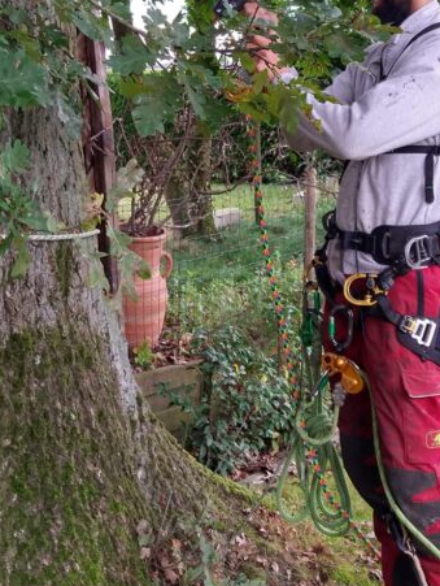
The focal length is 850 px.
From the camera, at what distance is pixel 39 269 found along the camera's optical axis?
2.50 metres

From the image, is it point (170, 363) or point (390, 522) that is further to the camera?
point (170, 363)

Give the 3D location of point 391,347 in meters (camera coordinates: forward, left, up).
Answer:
(2.48, -0.50, -0.16)

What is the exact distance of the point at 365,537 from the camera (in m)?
3.43

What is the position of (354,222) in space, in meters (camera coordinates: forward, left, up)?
(2.54, -0.41, 0.21)

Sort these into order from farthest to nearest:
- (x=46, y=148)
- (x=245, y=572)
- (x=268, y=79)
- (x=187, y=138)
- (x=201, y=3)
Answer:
(x=201, y=3) > (x=187, y=138) > (x=245, y=572) > (x=46, y=148) > (x=268, y=79)

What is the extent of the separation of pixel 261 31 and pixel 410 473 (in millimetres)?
1420

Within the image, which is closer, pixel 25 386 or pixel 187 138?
pixel 25 386

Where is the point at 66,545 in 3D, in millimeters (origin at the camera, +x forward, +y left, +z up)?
(2524, 421, -700)

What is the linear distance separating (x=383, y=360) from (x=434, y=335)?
165 mm

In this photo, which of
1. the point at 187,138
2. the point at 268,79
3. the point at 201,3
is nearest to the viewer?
the point at 268,79

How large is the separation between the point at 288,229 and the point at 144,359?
7.66 feet

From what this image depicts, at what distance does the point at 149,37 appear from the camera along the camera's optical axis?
5.23 feet

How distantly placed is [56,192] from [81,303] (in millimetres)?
352

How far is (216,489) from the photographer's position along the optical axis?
3.15 m

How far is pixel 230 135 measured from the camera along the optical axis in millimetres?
5765

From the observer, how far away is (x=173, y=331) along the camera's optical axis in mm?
5011

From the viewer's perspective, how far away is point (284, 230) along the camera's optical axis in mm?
6393

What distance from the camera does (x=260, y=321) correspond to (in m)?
5.19

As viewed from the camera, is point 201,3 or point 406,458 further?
point 201,3

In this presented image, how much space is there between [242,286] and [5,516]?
10.2 ft

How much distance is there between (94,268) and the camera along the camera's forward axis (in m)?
1.98

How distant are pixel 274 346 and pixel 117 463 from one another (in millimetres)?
2513
